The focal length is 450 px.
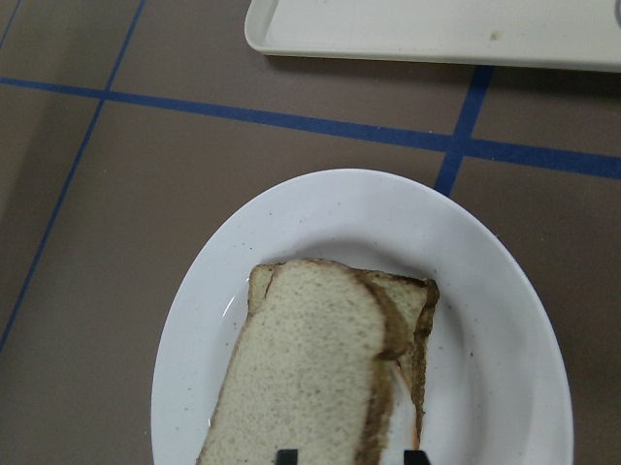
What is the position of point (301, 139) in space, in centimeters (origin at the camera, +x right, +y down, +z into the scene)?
(-0.7, -6.4, 30.9)

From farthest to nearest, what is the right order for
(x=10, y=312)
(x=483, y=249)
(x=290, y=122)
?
1. (x=10, y=312)
2. (x=290, y=122)
3. (x=483, y=249)

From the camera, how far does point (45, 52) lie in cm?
60.8

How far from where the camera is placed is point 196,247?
1.119ft

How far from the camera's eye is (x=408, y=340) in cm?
20.4

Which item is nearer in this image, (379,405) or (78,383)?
(379,405)

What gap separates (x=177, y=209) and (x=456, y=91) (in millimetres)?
231

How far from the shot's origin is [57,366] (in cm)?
40.7

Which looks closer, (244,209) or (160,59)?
(244,209)

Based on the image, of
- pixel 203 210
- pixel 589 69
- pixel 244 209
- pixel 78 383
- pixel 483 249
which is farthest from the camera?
pixel 78 383

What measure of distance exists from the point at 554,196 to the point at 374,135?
109 mm

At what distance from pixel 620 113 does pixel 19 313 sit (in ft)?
1.772

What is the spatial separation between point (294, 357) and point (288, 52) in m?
0.219

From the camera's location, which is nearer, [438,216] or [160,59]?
[438,216]

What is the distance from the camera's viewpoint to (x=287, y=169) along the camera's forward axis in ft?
1.014

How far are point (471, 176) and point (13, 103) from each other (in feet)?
2.155

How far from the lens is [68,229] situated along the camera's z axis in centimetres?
45.7

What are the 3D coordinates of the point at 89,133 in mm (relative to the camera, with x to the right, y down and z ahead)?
(-238, -105, 481)

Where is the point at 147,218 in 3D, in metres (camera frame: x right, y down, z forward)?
(-0.140, -0.011, 0.385)

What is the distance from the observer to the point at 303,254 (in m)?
0.261

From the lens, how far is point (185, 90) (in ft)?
1.312

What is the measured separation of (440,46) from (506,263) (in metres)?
0.146

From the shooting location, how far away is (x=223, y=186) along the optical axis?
341 mm
